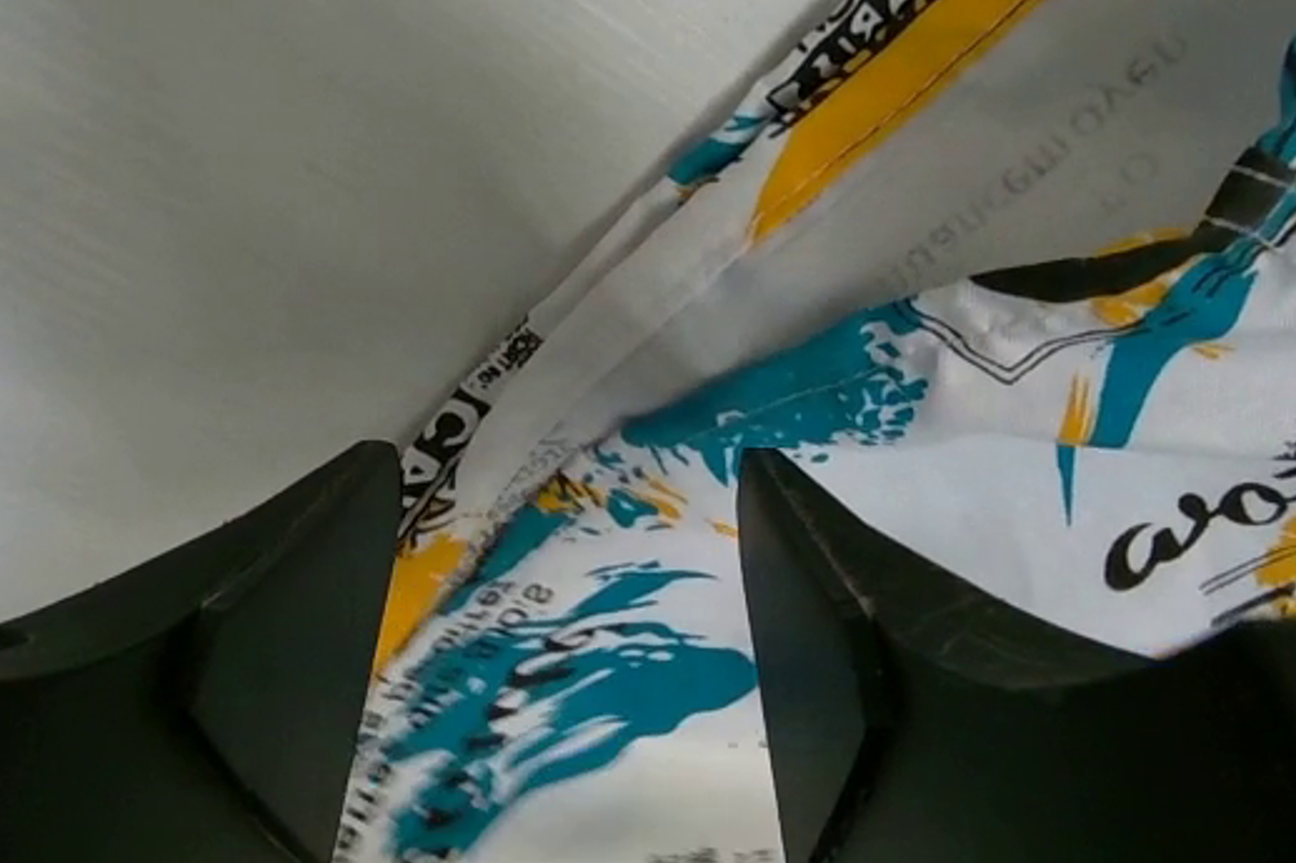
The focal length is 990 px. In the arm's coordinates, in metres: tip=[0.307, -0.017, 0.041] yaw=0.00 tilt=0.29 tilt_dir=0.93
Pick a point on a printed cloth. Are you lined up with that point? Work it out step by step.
Printed cloth: at (1077, 391)
Going straight down, the gripper lands at: (543, 346)
Error right in the picture ≈ 0.091 m
Error up in the picture ≈ -0.006 m
Picture right, in the arm's axes = (cos(yaw), sin(yaw)) = (cos(0.00), sin(0.00)) = (1.000, 0.000)
Picture up, in the arm's axes = (-sin(yaw), cos(yaw)) = (0.000, 1.000)
Move = error right · picture right + error up · picture up = 0.091 · (1.000, 0.000) + (-0.006) · (0.000, 1.000) = (0.091, -0.006) m
New position = tip + move = (0.307, -0.017) + (0.091, -0.006) = (0.398, -0.023) m
Distance to move = √(0.091² + (-0.006)²) = 0.091 m
Lined up (within 0.02 m)? 0.091 ≥ 0.02, so no
